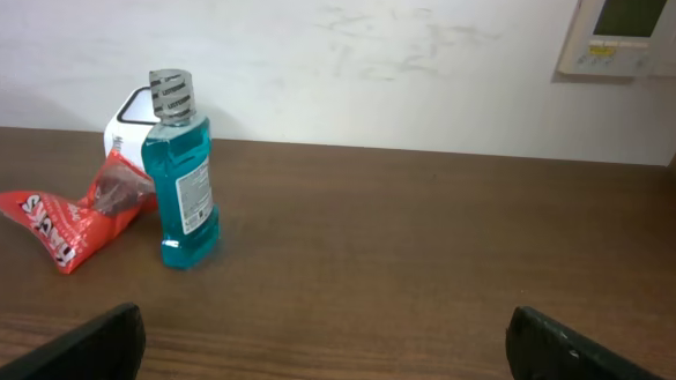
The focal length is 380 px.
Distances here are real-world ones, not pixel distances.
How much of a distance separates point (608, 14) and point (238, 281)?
608mm

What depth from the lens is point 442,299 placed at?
343mm

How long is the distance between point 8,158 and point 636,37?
0.921m

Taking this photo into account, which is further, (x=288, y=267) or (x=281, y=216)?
(x=281, y=216)

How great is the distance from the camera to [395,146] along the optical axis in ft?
2.105

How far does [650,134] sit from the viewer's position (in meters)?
0.635

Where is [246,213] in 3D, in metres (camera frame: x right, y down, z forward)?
(-0.109, 0.027, 0.441)

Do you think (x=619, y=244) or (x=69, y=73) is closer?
(x=619, y=244)

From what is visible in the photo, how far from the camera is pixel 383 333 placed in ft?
1.002

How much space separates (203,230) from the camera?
349 millimetres

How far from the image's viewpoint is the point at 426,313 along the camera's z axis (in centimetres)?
32.8

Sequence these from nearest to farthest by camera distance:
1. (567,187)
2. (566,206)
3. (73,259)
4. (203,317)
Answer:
(203,317) < (73,259) < (566,206) < (567,187)

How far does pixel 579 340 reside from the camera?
2.94 inches

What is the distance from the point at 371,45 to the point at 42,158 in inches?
20.08

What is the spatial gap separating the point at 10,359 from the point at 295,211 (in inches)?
11.11

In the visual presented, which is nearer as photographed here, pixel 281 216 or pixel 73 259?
pixel 73 259

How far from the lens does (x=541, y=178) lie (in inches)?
22.99

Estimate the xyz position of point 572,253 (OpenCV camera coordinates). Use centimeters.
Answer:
(25.8, 7.0, 42.0)

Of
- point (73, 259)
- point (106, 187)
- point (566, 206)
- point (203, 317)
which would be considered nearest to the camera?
point (203, 317)

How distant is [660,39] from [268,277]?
0.642 metres

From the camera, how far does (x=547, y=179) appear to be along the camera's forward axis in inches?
22.88

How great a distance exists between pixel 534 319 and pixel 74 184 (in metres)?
0.546

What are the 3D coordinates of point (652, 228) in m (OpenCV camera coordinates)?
(0.393, 0.048, 0.481)
